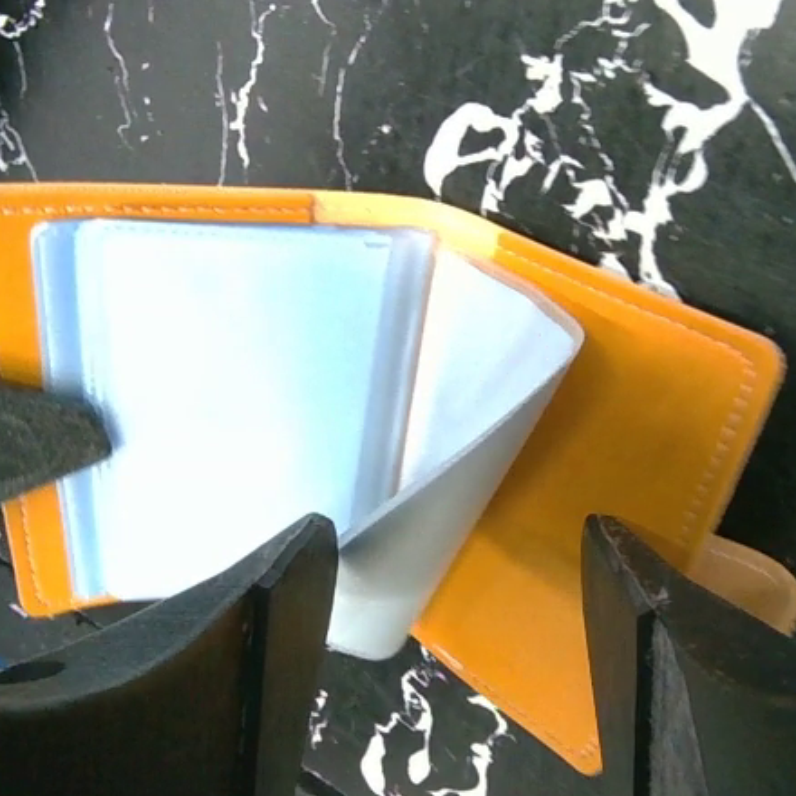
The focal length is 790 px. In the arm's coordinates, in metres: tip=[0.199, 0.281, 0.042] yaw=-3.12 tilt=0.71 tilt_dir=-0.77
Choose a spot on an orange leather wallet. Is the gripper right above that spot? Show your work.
Orange leather wallet: at (644, 431)
Spot straight below the gripper: (463, 525)
Error right in the picture ≈ 0.030 m
Error up in the picture ≈ 0.021 m
Picture right, in the arm's axes = (cos(yaw), sin(yaw)) = (cos(-3.12), sin(-3.12)) = (-1.000, -0.022)
Picture up, in the arm's axes = (-sin(yaw), cos(yaw)) = (0.022, -1.000)
Move = error right · picture right + error up · picture up = 0.030 · (-1.000, -0.022) + 0.021 · (0.022, -1.000) = (-0.030, -0.022) m
New position = tip + move = (0.199, 0.281) + (-0.030, -0.022) = (0.169, 0.259) m
Distance to move = √((-0.030)² + (-0.022)²) = 0.037 m
Lined up (within 0.02 m)? 0.037 ≥ 0.02, so no
